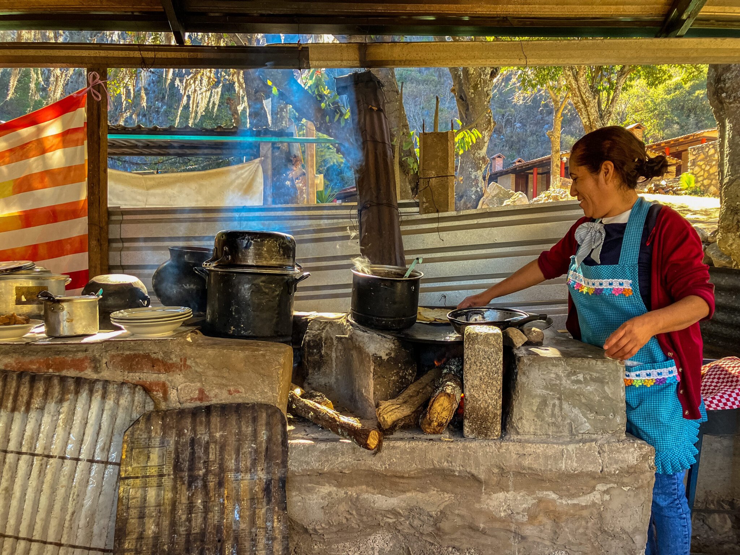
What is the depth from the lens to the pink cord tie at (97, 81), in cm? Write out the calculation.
Opposite edges: (89, 72), (108, 109)
Physical span across the view ≈ 38.1 cm
Apparent span = √((108 − 89)² + (109 − 72)²) = 42 px
Focal length ≈ 480 px
Depth = focal length × physical span ÷ apparent span = 480 × 38.1 ÷ 42 = 435.4 cm
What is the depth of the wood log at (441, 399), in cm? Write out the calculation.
Opposite edges: (457, 376), (428, 433)
Physical span across the view ≈ 33.6 cm
Apparent span = √((457 − 428)² + (433 − 376)²) = 64 px
Depth = focal length × physical span ÷ apparent span = 480 × 33.6 ÷ 64 = 252.0 cm
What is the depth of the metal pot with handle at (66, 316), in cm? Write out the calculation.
Opposite edges: (37, 295), (102, 295)
Physical span across the view ≈ 34.9 cm
Apparent span = 102 − 37 = 65 px
Depth = focal length × physical span ÷ apparent span = 480 × 34.9 ÷ 65 = 257.7 cm
